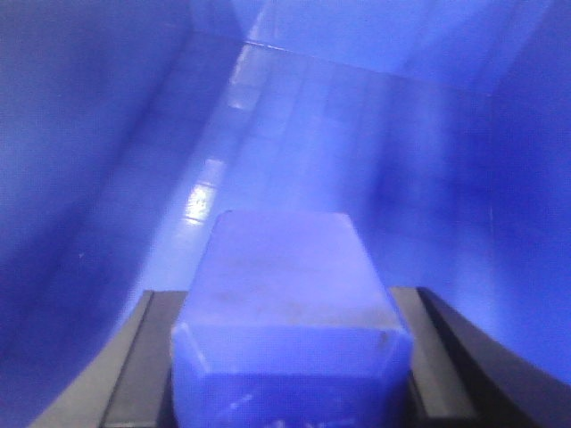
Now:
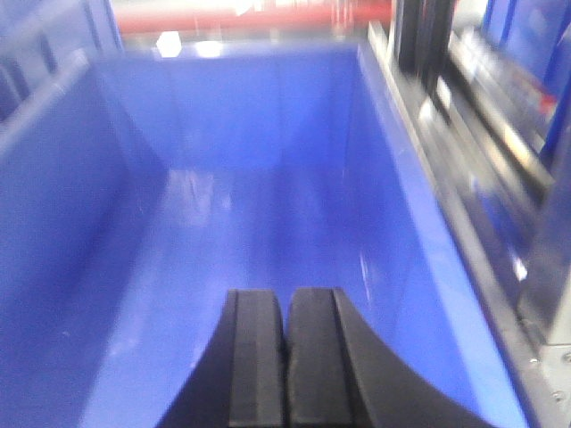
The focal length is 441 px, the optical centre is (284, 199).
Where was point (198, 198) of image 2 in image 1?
[278, 100]
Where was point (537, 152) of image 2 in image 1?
out of view
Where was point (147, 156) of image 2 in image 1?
[220, 17]
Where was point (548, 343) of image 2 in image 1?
out of view
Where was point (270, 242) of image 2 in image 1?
[367, 199]
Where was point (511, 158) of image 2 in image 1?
out of view
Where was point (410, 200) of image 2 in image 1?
out of view
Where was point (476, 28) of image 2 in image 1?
out of view
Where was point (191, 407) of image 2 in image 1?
on the gripper
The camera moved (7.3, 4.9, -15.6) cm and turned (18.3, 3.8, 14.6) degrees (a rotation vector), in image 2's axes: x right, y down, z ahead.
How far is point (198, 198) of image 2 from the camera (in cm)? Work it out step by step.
In image 1: (278, 100)
Lens distortion: small
Without the rotation = (278, 100) rotated by (-18.3, -3.8, -14.6) degrees = (243, 249)
Parallax in y = 249 − 198 = 51 px
Pixels from centre = 249 − 199 = 50 px
Depth = (focal length × move down − pixels from centre × move ahead) ÷ parallax = (441 × 4.9 − 50 × (-15.6)) ÷ 51 = (2160.9 − (-780)) ÷ 51 = 2940.9 ÷ 51 = 57.7 cm
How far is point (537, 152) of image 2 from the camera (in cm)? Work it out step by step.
In image 1: out of view, so can't triangulate
Depth ≈ 58.4 cm
